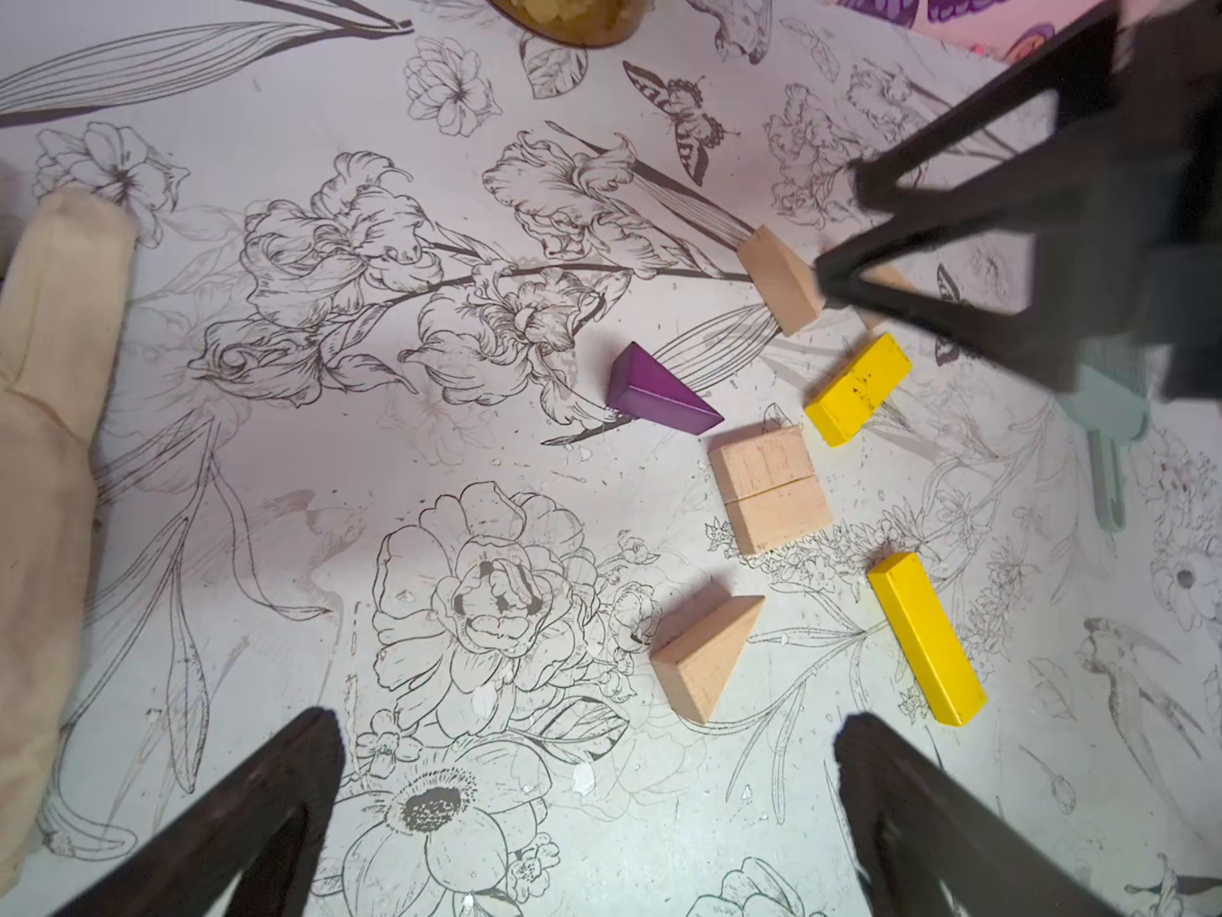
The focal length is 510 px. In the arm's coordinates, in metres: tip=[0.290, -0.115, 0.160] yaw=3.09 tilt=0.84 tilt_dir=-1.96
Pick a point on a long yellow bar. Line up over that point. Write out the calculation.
Long yellow bar: at (923, 639)
Spot straight below the gripper: (476, 677)
Gap right in the image ~ 0.258 m
Gap up in the image ~ 0.012 m
Image right, in the arm's axes = (cos(yaw), sin(yaw)) = (cos(3.09), sin(3.09)) = (-0.999, 0.052)
Image up, in the arm's axes = (-sin(yaw), cos(yaw)) = (-0.052, -0.999)
Move = gap right * image right + gap up * image up = 0.258 * (-0.999, 0.052) + 0.012 * (-0.052, -0.999) = (-0.258, 0.001) m
Goal = tip + move = (0.290, -0.115) + (-0.258, 0.001) = (0.032, -0.114) m
Length of the move = sqrt((-0.258)**2 + 0.001**2) = 0.258 m
Lined up before the move (within 0.02 m)? 0.258 >= 0.02, so no
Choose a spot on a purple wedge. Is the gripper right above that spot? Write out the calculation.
Purple wedge: at (657, 393)
Spot straight below the gripper: (476, 677)
Gap right in the image ~ 0.079 m
Gap up in the image ~ 0.127 m
Image right, in the arm's axes = (cos(yaw), sin(yaw)) = (cos(3.09), sin(3.09)) = (-0.999, 0.052)
Image up, in the arm's axes = (-sin(yaw), cos(yaw)) = (-0.052, -0.999)
Move = gap right * image right + gap up * image up = 0.079 * (-0.999, 0.052) + 0.127 * (-0.052, -0.999) = (-0.086, -0.123) m
Goal = tip + move = (0.290, -0.115) + (-0.086, -0.123) = (0.204, -0.238) m
Length of the move = sqrt((-0.086)**2 + (-0.123)**2) = 0.150 m
Lined up (within 0.02 m)? 0.150 >= 0.02, so no
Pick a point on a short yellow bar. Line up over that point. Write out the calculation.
Short yellow bar: at (858, 388)
Spot straight below the gripper: (476, 677)
Gap right in the image ~ 0.233 m
Gap up in the image ~ 0.158 m
Image right, in the arm's axes = (cos(yaw), sin(yaw)) = (cos(3.09), sin(3.09)) = (-0.999, 0.052)
Image up, in the arm's axes = (-sin(yaw), cos(yaw)) = (-0.052, -0.999)
Move = gap right * image right + gap up * image up = 0.233 * (-0.999, 0.052) + 0.158 * (-0.052, -0.999) = (-0.241, -0.146) m
Goal = tip + move = (0.290, -0.115) + (-0.241, -0.146) = (0.049, -0.261) m
Length of the move = sqrt((-0.241)**2 + (-0.146)**2) = 0.282 m
Lined up before the move (within 0.02 m)? 0.282 >= 0.02, so no
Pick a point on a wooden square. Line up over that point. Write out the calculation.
Wooden square: at (767, 497)
Spot straight below the gripper: (476, 677)
Gap right in the image ~ 0.155 m
Gap up in the image ~ 0.084 m
Image right, in the arm's axes = (cos(yaw), sin(yaw)) = (cos(3.09), sin(3.09)) = (-0.999, 0.052)
Image up, in the arm's axes = (-sin(yaw), cos(yaw)) = (-0.052, -0.999)
Move = gap right * image right + gap up * image up = 0.155 * (-0.999, 0.052) + 0.084 * (-0.052, -0.999) = (-0.159, -0.076) m
Goal = tip + move = (0.290, -0.115) + (-0.159, -0.076) = (0.131, -0.191) m
Length of the move = sqrt((-0.159)**2 + (-0.076)**2) = 0.176 m
Lined up before the move (within 0.02 m)? 0.176 >= 0.02, so no
